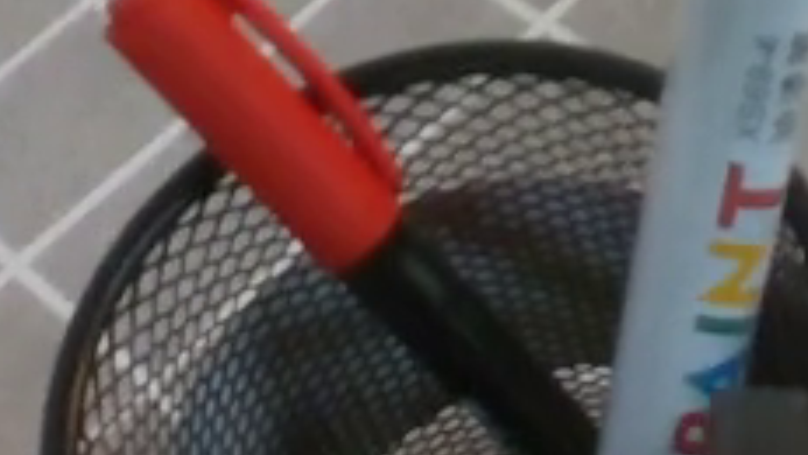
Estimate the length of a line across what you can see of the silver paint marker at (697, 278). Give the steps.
Physical size ≈ 1.5 cm
Opposite edges: (631, 266), (765, 292)
Apparent size = √((765 - 631)² + (292 - 266)²) = 136 px
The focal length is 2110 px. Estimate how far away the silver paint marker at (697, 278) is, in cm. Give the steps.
Depth = focal length × physical size / apparent size = 2110 × 1.5 / 136 = 23.3 cm
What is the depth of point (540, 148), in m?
0.26
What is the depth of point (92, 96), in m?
0.41
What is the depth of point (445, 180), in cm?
26.5
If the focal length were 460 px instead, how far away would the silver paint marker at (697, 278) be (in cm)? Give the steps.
Depth = focal length × physical size / apparent size = 460 × 1.5 / 136 = 5.1 cm
